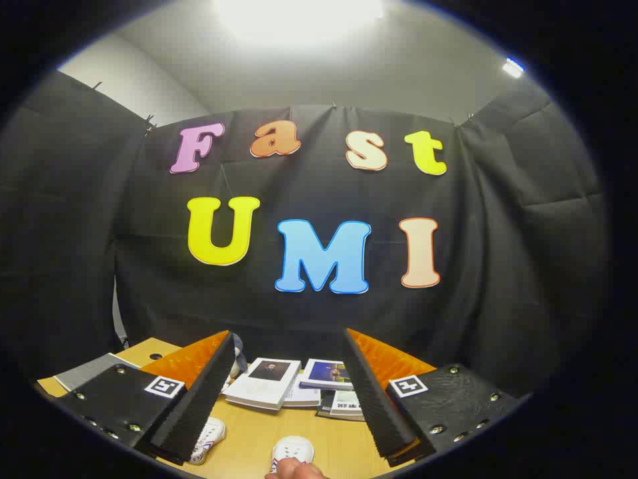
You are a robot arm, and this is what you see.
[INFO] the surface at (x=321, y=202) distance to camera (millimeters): 788
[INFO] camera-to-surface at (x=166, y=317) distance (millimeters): 731
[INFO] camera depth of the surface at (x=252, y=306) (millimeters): 735
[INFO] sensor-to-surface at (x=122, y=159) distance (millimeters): 838
